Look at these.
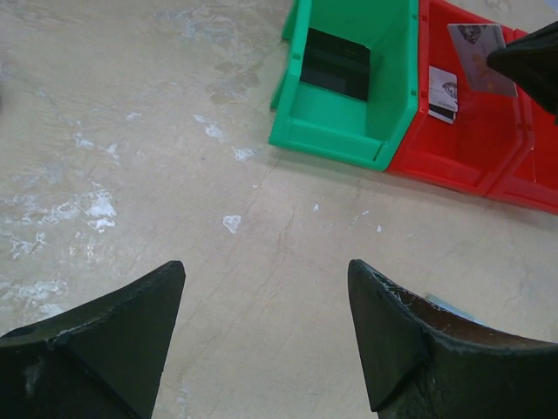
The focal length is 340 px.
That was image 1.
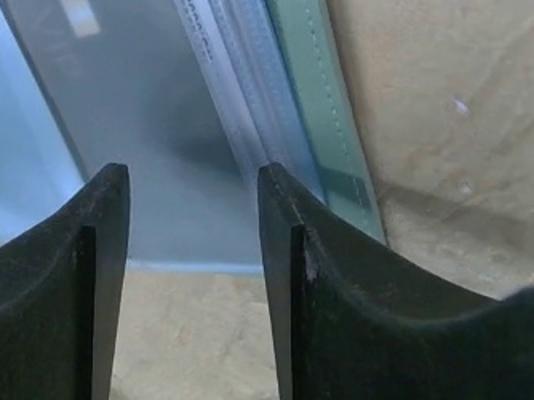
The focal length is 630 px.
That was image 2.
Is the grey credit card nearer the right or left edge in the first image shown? right
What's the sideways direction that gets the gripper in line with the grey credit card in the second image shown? left
